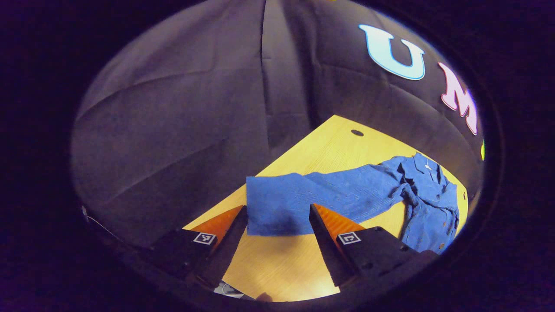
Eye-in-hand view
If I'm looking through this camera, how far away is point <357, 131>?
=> 48.0 cm
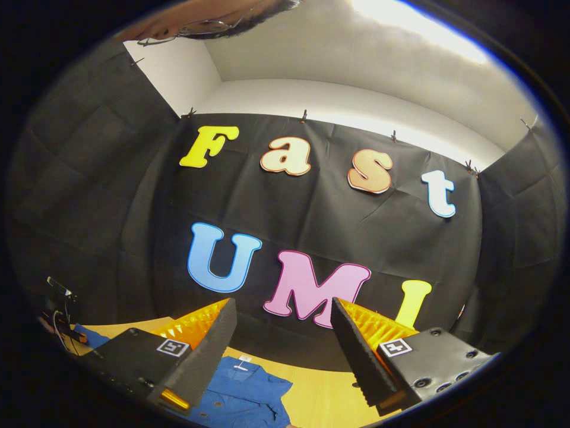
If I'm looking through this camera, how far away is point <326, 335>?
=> 58.9 cm
